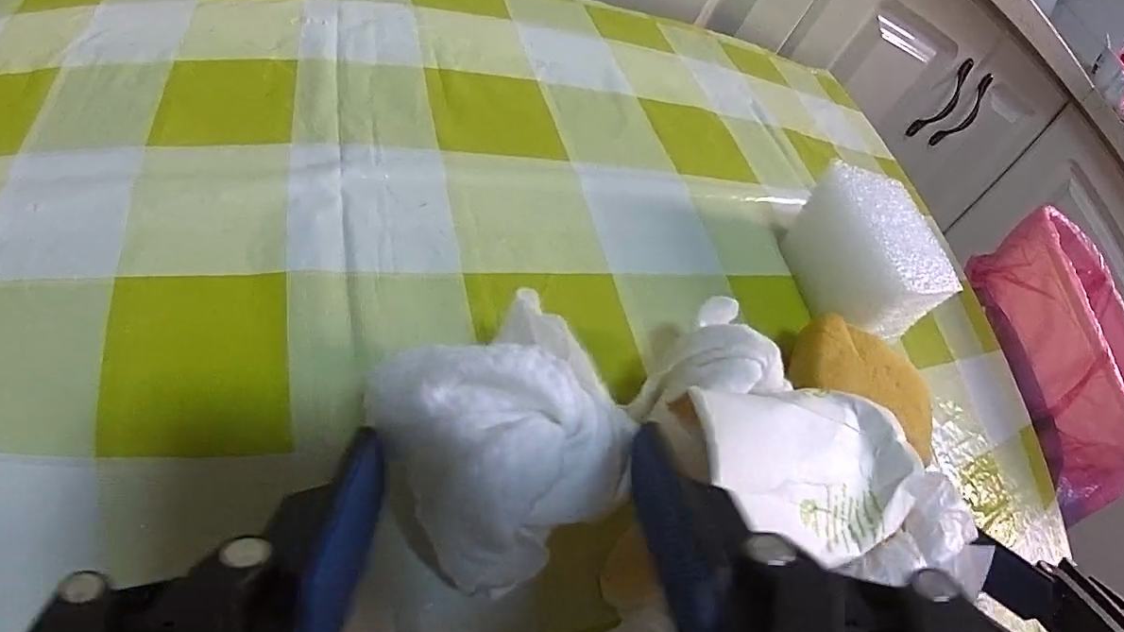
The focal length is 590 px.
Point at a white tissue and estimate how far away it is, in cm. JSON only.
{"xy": [508, 436], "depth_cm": 11.1}
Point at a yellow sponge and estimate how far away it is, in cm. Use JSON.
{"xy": [833, 355], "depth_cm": 18.2}
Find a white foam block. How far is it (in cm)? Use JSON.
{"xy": [865, 258], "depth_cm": 20.4}
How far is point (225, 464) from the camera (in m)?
0.133
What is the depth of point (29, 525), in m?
0.104
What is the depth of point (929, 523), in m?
0.124
